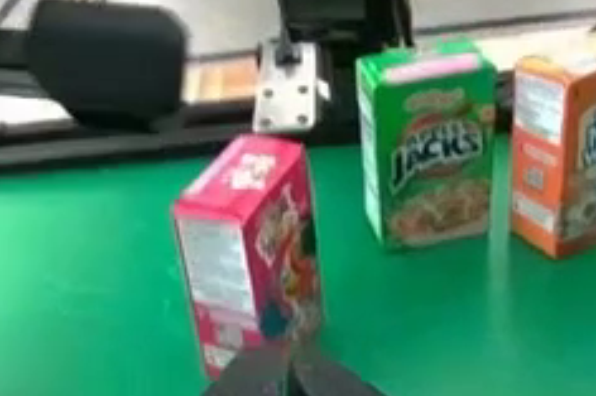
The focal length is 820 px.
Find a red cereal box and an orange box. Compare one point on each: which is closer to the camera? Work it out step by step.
Red cereal box: pixel (241, 215), depth ≈ 38.3 cm
Orange box: pixel (589, 89), depth ≈ 44.2 cm
Depths: 38.3 < 44.2
Answer: red cereal box
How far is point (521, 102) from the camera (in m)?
0.471
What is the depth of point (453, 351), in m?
0.452
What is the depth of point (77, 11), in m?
0.194
